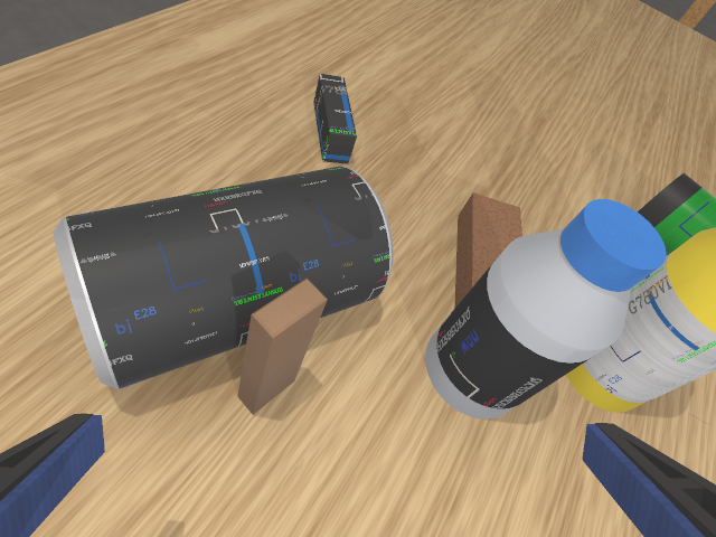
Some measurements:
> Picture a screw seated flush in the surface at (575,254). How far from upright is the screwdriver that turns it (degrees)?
90
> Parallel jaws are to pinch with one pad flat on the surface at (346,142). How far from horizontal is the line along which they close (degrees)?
0
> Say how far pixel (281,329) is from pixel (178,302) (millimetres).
40
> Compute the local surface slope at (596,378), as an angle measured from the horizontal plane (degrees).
89
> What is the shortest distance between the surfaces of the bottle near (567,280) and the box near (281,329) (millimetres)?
67
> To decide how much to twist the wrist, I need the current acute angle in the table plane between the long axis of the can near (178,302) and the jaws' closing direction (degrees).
30
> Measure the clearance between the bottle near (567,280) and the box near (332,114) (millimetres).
124
